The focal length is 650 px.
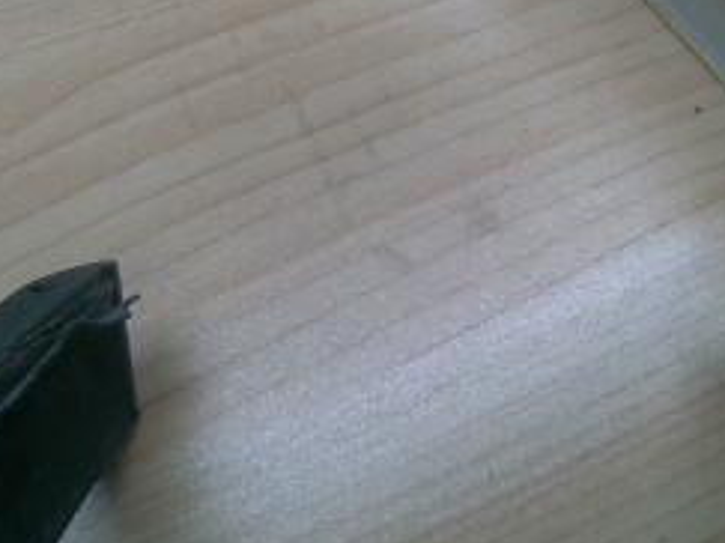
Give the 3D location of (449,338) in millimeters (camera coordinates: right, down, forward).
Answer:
(14, 11, 103)

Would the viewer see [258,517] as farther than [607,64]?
No

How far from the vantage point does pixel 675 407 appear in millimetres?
98

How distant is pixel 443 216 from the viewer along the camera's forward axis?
11.1 cm

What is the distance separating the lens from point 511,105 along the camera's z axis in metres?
0.120

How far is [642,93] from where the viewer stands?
0.396 feet

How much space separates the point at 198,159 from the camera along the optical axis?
117mm

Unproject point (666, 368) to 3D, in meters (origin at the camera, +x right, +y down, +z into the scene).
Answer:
(0.047, 0.015, 0.100)

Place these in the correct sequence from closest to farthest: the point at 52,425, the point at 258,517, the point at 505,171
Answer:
1. the point at 52,425
2. the point at 258,517
3. the point at 505,171

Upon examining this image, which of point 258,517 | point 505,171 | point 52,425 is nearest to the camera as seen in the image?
point 52,425

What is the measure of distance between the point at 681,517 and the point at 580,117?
0.227ft

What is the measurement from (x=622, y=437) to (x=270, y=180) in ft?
0.233

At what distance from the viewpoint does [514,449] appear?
0.096 meters

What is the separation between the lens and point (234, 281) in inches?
4.23

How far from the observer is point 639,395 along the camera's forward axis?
0.323ft

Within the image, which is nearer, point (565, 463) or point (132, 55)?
point (565, 463)

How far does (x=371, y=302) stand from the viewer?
0.105 m

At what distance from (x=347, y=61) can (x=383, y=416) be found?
0.069 metres

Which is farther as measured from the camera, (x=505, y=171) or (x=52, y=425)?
(x=505, y=171)

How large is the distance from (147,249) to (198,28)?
1.95 inches

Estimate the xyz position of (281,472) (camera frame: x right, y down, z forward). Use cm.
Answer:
(-1.2, 2.9, 9.5)

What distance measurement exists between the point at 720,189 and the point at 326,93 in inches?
2.88

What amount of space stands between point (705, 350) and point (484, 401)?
36 millimetres
